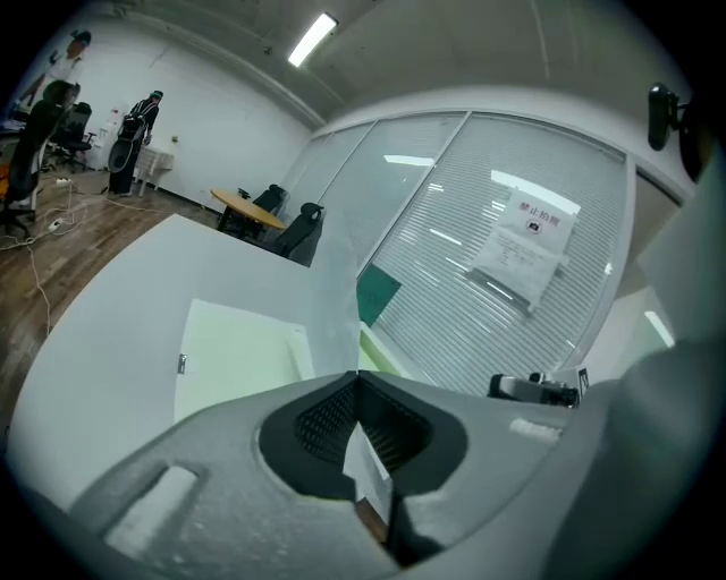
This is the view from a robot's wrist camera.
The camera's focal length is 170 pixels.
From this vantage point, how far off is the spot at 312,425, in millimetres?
62 mm
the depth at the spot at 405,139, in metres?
1.163 m
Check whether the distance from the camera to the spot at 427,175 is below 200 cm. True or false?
true
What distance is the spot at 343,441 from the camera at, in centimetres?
8.4 cm
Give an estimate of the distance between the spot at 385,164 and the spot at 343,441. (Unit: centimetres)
162.5 cm
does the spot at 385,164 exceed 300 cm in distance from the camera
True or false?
false
